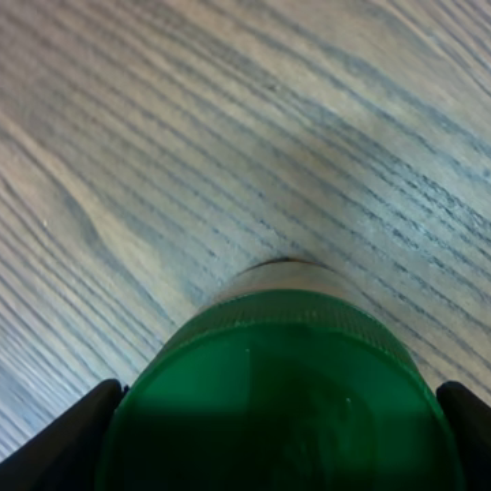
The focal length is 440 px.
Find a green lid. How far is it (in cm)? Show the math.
Pixel: (278, 401)
Endpoints: (130, 390), (428, 390)
Span in the image = 428 - 130 = 298 px
Real span ≈ 5.1 cm
Distance = focal length × real span / span in the image = 440 × 5.1 / 298 = 7.5 cm
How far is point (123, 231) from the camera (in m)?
0.161
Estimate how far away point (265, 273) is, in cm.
15.3
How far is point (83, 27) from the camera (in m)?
0.158
